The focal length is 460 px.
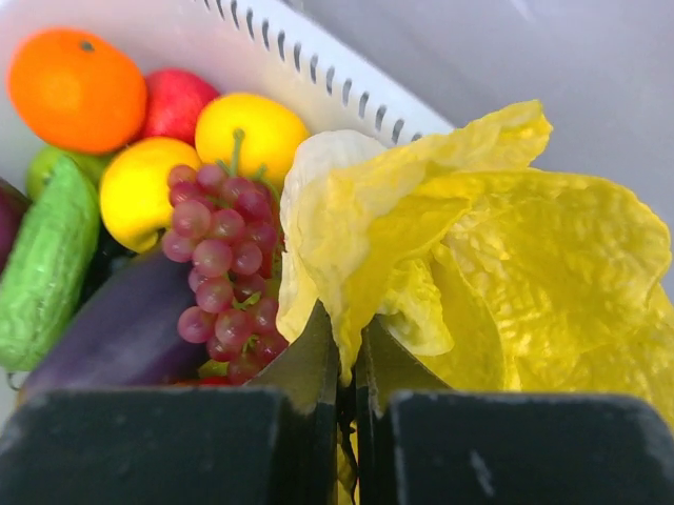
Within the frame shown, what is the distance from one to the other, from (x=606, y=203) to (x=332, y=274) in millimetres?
76

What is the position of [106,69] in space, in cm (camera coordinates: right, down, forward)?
(-13.9, -11.1, 27.9)

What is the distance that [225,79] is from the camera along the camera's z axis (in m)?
0.32

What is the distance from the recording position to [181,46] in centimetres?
31.2

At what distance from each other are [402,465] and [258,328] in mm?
200

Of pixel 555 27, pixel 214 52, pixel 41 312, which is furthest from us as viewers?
pixel 214 52

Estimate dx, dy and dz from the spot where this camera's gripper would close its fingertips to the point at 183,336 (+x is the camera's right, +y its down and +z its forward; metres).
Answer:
(-0.079, 0.024, 0.075)

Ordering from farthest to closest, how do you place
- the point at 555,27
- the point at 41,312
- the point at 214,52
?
the point at 214,52
the point at 41,312
the point at 555,27

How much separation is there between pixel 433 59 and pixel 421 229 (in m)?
0.24

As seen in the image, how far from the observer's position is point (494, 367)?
0.13 m

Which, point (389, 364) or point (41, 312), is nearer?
point (389, 364)

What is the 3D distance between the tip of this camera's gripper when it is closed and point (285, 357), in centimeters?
5.7

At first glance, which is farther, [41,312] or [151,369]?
[41,312]

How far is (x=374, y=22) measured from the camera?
352 mm

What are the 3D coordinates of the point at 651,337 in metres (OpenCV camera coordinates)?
(0.086, 0.023, 0.120)

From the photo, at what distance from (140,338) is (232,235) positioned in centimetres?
7.3

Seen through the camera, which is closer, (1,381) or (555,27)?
(555,27)

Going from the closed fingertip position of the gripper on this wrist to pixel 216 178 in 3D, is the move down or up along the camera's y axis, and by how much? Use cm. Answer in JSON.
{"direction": "up", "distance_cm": 5.9}

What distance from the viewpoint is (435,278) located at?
133 millimetres

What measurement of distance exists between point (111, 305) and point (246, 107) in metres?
0.14

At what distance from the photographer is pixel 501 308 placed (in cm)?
13.6

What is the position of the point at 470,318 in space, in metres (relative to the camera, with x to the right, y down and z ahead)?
(0.039, 0.019, 0.130)

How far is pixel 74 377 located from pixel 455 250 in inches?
7.87

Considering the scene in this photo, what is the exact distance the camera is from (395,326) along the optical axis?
0.12m

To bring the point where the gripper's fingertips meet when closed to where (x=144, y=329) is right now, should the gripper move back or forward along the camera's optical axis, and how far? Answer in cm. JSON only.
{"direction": "forward", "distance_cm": 8.9}

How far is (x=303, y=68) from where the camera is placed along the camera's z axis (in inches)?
10.11

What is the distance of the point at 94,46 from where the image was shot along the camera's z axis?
0.28m
